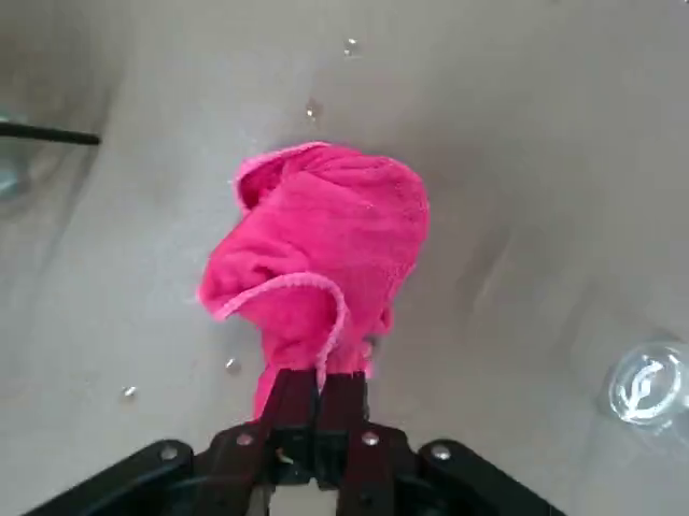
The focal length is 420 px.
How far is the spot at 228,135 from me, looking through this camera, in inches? 8.4 inches.
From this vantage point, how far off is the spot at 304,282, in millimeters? 190 millimeters.
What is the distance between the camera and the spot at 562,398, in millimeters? 263 millimeters.
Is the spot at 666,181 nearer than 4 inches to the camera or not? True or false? False.
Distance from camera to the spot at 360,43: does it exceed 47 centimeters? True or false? False.
